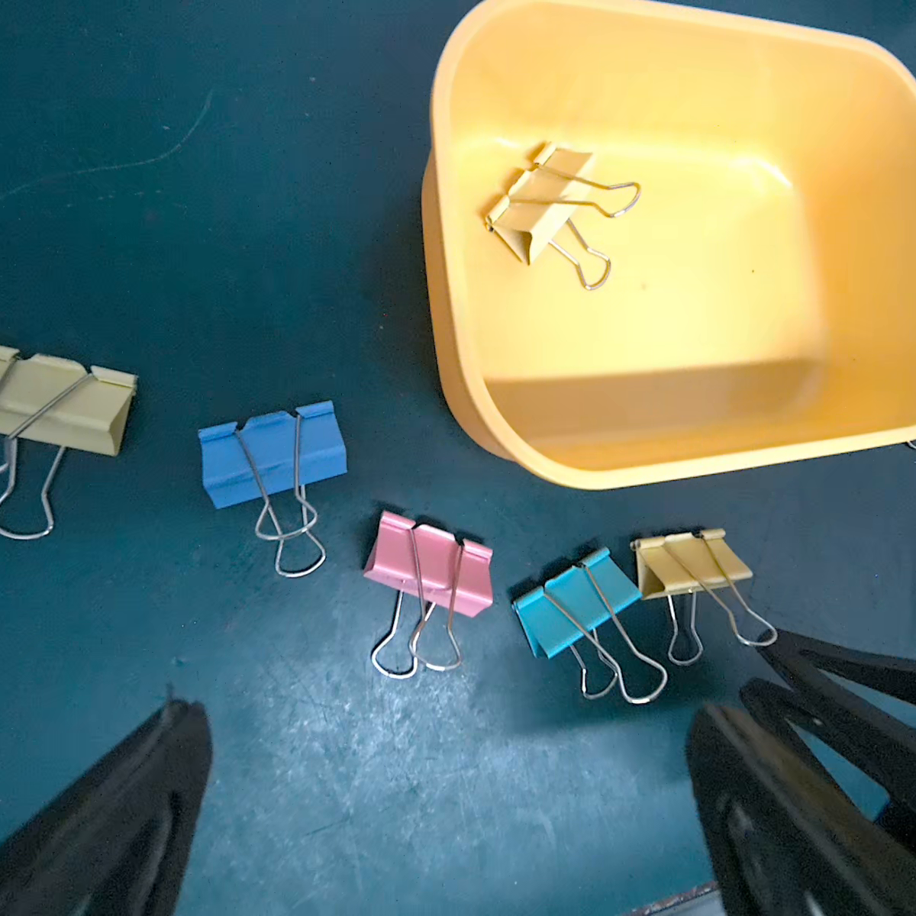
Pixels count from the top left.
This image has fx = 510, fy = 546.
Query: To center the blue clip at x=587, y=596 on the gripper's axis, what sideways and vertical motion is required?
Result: 6.3 centimeters right, then 7.5 centimeters down
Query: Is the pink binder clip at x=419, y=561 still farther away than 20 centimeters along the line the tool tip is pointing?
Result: No
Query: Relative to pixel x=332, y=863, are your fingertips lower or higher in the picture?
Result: Higher
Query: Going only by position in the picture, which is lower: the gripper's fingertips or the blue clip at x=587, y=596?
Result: The gripper's fingertips
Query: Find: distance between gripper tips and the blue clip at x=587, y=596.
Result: 15.2 centimeters
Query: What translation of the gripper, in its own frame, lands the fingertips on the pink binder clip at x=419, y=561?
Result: 1.2 centimeters left, then 4.6 centimeters down, then 10.3 centimeters forward
